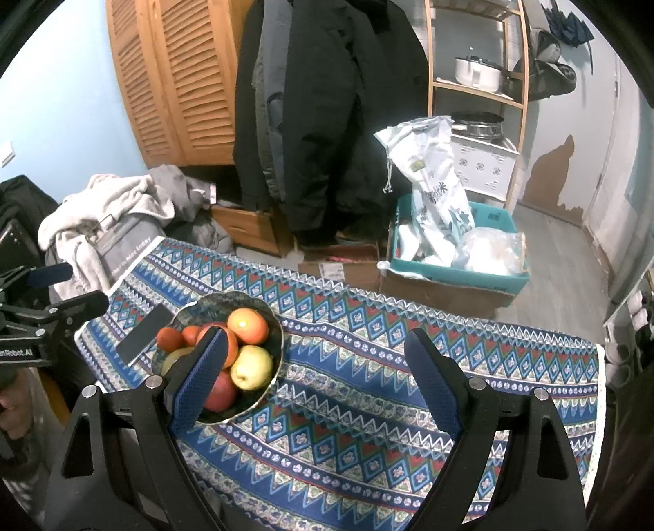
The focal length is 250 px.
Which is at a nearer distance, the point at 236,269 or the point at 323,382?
the point at 323,382

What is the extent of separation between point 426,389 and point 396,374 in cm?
30.0

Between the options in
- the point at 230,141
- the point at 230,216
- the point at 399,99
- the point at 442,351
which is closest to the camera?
the point at 442,351

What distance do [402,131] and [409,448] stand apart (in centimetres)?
57.5

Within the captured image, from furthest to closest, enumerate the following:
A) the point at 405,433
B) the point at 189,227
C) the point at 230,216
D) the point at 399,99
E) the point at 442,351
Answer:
the point at 230,216 → the point at 189,227 → the point at 399,99 → the point at 442,351 → the point at 405,433

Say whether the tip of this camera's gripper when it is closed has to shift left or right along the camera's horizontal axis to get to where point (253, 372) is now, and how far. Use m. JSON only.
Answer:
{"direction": "left", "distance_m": 0.086}

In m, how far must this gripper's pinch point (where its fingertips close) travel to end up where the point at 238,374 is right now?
0.236

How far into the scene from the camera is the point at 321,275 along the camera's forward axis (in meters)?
0.822

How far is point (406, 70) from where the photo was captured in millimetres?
491

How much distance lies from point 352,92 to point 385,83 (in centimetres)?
8.5

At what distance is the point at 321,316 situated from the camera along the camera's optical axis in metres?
0.418

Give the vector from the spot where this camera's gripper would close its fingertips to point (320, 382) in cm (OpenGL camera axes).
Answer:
(0.4, -13.2, -20.4)

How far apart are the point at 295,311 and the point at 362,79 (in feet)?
1.738

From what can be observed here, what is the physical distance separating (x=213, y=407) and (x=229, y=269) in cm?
30.2

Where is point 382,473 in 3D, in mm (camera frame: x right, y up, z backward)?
(89, -280, -242)

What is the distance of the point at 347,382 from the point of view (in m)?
0.337

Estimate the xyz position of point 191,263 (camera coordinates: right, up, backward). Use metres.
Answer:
(-0.300, 0.002, -0.555)

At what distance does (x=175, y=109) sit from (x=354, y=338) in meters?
0.973

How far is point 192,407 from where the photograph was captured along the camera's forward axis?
2.81 inches

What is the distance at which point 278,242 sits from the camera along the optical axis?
1.011m

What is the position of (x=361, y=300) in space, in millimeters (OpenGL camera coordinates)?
(77, -62, -420)

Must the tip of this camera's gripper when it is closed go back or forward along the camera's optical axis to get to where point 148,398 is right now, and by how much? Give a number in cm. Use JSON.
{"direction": "back", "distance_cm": 6.9}

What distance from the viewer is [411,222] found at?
2.054 ft

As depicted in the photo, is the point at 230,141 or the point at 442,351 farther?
the point at 230,141

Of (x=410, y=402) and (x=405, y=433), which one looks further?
(x=410, y=402)

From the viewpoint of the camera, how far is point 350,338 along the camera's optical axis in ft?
1.241

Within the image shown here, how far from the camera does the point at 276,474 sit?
23.9 centimetres
